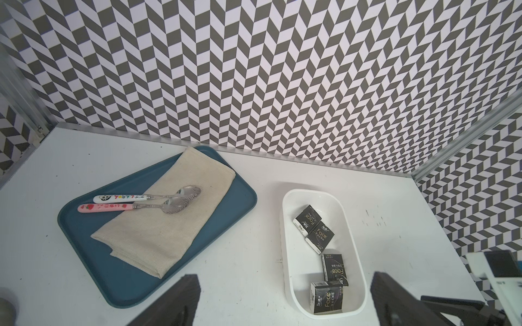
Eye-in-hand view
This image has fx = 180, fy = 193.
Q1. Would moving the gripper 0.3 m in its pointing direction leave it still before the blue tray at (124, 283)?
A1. No

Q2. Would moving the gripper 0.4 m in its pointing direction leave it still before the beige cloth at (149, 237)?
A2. No

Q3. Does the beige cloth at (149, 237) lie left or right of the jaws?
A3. Left

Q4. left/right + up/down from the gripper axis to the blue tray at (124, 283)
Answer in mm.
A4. Left 249 mm, then down 214 mm

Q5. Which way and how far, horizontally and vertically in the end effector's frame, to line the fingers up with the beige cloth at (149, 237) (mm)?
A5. Left 232 mm, then down 179 mm

